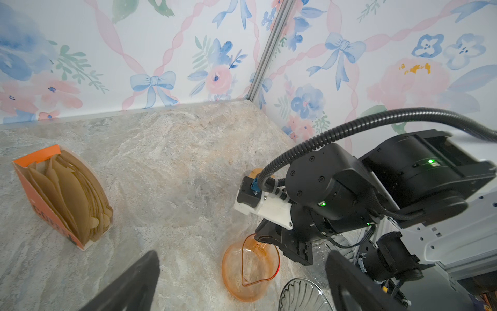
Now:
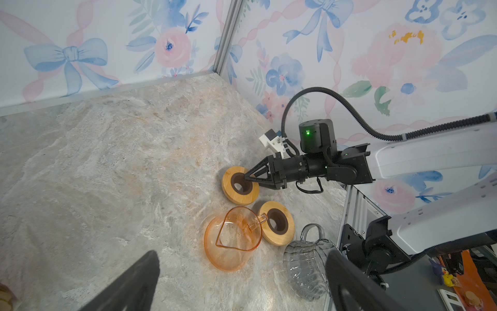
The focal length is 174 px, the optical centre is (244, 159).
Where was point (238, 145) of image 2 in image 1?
[263, 155]
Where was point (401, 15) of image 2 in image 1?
[408, 52]
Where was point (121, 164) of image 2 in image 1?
[176, 155]
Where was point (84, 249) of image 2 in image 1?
[149, 203]
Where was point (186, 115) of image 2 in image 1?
[224, 128]
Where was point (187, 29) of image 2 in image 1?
[230, 66]
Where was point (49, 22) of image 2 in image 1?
[148, 61]
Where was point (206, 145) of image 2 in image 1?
[237, 151]
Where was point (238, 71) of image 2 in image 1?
[267, 98]
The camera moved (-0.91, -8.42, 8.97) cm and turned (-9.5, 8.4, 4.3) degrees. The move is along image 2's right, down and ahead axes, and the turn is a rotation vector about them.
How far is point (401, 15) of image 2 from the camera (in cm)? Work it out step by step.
Same point in image 1: (408, 52)
Lens distortion: small, but non-square pixels can throw off triangulation
Depth by eye ≈ 44.5 cm
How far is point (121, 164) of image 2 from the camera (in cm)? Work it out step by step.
Same point in image 1: (176, 155)
Lens distortion: small
Corrected for the turn = (176, 155) rotated by (9.5, -8.4, -4.3) degrees = (142, 131)
Disparity in y = 131 - 164 = -33 px
Pixels from centre = 131 - 159 = -28 px
Depth = (focal length × move down - pixels from centre × move ahead) / disparity = (174 × (-8.42) - (-28) × 8.97) / (-33) = (-1465.08 - (-251.16)) / (-33) = -1213.92 / (-33) = 36.8 cm
